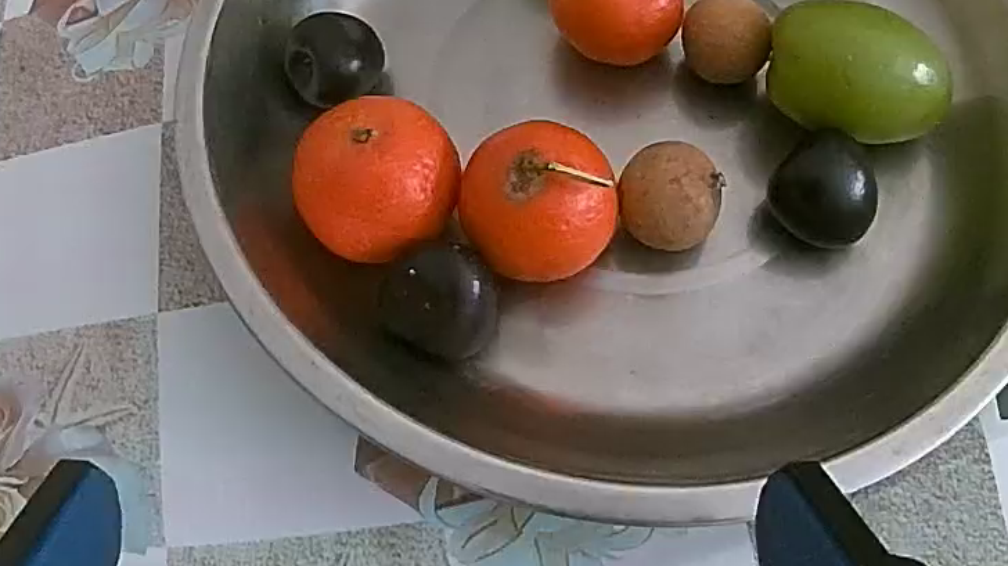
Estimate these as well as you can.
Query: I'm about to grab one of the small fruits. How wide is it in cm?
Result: 3.5
